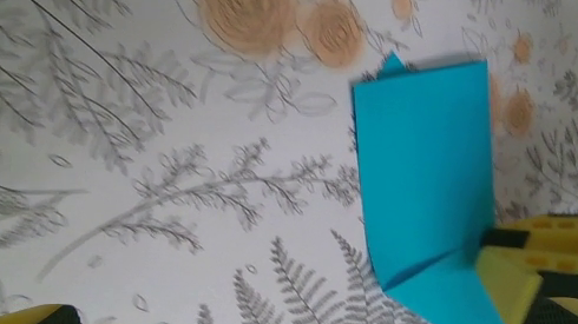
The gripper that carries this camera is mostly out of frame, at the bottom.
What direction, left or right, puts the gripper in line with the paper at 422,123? right
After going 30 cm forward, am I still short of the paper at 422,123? nope
